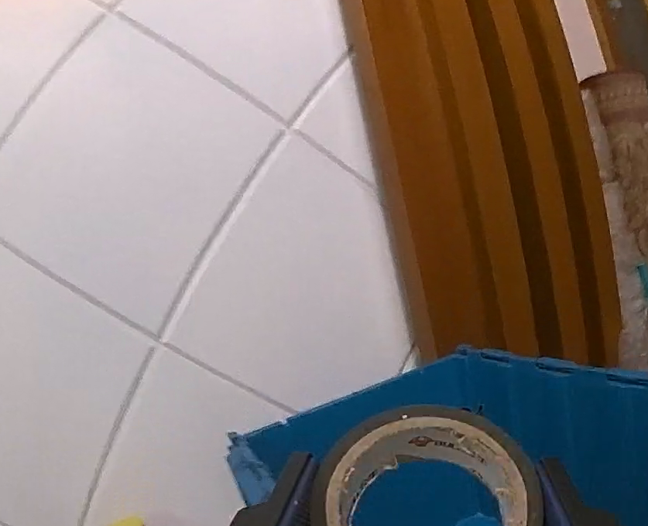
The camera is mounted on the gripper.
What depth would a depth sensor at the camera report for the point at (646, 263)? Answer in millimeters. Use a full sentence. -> The distance between the lens and the point at (646, 263) is 950 mm.
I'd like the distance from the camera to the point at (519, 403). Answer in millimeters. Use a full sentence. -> The camera is separated from the point at (519, 403) by 603 mm.
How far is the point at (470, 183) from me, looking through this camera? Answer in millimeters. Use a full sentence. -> Seen from the camera, the point at (470, 183) lies at a depth of 783 mm.
